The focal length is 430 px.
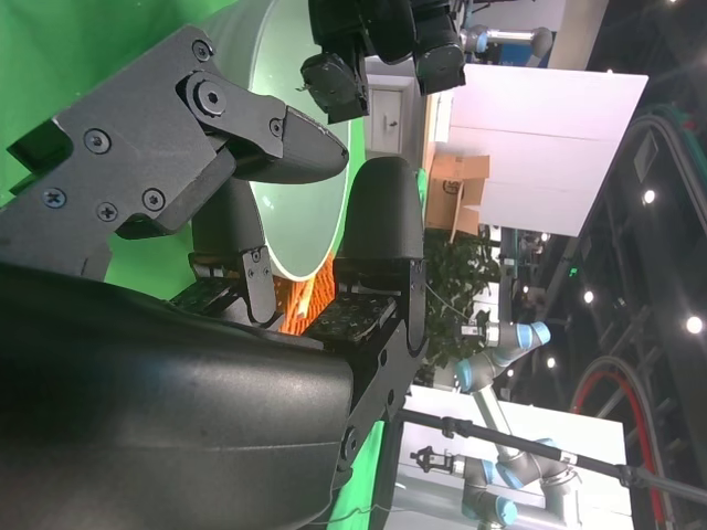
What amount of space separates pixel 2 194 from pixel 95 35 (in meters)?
0.098

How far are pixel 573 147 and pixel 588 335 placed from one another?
325.3 centimetres

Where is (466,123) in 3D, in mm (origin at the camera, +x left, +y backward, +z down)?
(-583, -2324, -765)

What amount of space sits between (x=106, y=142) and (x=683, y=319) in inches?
157.53

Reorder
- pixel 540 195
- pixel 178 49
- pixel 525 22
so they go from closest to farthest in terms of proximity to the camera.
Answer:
pixel 178 49 < pixel 540 195 < pixel 525 22

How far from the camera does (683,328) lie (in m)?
3.172

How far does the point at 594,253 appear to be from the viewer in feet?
15.674

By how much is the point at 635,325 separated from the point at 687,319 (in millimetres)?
697

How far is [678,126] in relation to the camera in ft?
11.254

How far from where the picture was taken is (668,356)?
3.308m

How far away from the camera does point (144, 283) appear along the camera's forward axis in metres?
0.292

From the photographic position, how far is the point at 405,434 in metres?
1.538

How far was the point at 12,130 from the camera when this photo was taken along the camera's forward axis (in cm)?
18.9

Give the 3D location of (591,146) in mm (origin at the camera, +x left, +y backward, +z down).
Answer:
(-1232, -2257, -625)

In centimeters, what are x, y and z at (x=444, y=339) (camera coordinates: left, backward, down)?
(-71.9, -361.9, 63.7)

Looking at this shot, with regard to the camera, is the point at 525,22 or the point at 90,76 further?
the point at 525,22

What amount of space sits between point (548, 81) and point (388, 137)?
842mm

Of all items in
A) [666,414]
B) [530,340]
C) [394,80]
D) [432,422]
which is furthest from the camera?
[666,414]

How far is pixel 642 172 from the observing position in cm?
398.1

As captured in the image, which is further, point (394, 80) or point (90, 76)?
point (394, 80)

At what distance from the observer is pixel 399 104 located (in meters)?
2.118

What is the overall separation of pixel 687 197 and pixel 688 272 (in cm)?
59.9
